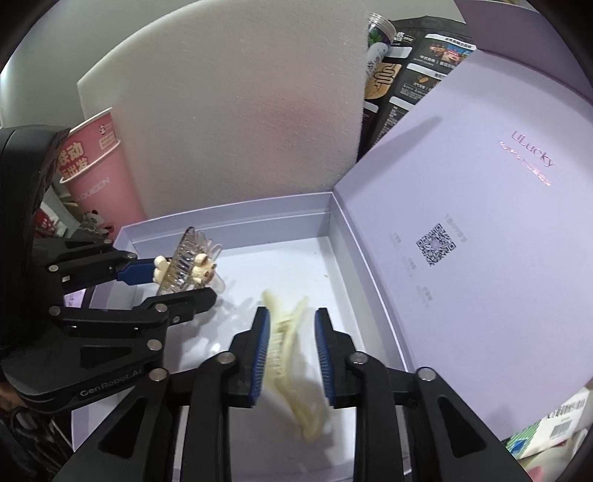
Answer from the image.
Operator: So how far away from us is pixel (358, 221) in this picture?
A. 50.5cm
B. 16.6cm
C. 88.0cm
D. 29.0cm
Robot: B
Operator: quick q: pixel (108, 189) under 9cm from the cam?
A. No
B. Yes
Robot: A
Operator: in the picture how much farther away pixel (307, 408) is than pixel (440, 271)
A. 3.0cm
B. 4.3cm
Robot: A
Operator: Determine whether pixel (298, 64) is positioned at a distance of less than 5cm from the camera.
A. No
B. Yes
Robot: A
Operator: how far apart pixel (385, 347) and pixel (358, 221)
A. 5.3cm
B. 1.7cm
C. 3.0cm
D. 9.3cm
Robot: D
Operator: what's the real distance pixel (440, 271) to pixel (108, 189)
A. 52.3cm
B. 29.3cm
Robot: B
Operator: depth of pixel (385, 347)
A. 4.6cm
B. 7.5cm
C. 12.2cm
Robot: C
